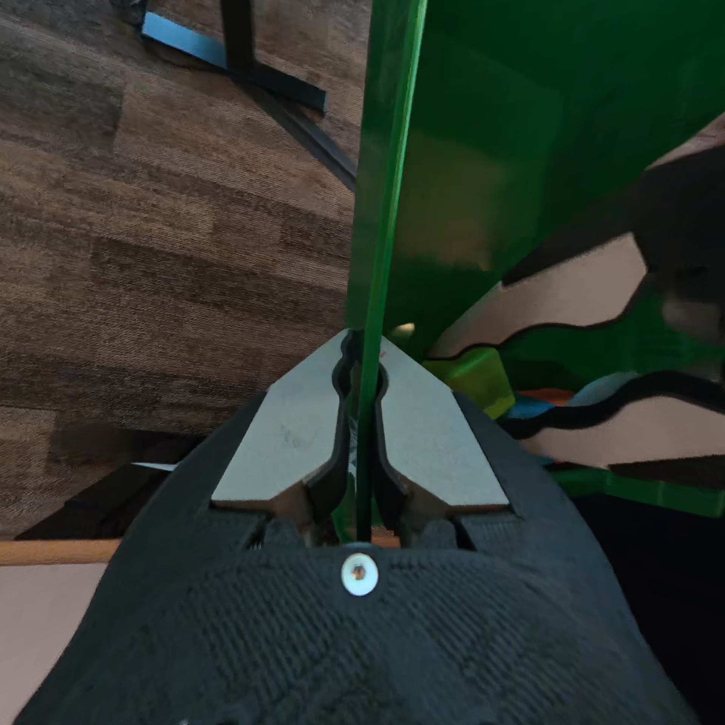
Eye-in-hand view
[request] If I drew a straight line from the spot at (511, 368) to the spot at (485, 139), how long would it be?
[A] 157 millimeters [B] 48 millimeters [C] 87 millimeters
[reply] A
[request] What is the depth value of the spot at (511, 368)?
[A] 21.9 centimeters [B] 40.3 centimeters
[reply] A
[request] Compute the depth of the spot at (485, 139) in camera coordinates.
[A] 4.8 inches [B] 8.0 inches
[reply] B
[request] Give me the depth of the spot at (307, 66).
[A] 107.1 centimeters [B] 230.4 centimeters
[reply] A
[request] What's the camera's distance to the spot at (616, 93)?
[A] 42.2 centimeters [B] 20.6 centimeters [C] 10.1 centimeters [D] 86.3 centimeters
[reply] B
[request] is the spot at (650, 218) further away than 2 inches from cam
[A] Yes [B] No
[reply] A
